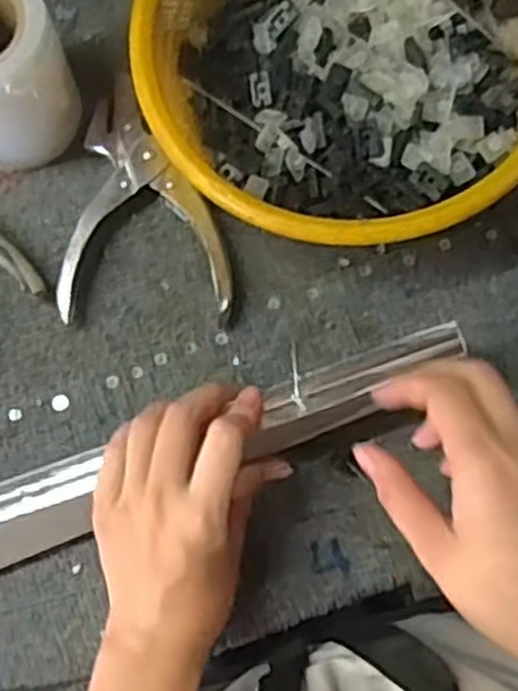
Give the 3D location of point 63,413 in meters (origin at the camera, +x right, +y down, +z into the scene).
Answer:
(-0.112, 0.039, 0.474)

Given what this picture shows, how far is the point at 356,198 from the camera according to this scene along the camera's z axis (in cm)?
45.5

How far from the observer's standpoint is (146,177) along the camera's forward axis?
486 mm

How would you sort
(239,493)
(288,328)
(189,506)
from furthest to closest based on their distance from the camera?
(288,328)
(239,493)
(189,506)

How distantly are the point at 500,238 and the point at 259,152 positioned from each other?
0.15m

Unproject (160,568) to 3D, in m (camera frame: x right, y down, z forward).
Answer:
(-0.047, 0.104, 0.394)

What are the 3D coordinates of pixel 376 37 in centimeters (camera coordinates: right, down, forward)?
(6.6, -17.3, 47.1)

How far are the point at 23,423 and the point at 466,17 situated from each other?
0.33 meters

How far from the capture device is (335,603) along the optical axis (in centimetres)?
46.2

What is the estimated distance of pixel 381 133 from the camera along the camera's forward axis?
1.508ft

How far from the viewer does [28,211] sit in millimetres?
497

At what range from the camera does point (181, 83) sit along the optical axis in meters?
0.48

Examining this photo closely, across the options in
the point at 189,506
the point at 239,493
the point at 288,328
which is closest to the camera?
the point at 189,506

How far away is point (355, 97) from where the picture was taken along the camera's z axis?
0.46 meters

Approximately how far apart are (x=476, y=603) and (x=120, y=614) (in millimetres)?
172

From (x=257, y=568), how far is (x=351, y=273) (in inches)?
6.90

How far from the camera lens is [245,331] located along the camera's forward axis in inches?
19.17

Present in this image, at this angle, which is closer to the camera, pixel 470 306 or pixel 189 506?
pixel 189 506

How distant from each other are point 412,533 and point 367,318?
0.15m

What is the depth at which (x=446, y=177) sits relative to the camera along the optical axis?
453 millimetres

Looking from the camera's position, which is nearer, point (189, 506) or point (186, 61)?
point (189, 506)

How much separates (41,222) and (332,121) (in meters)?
0.18
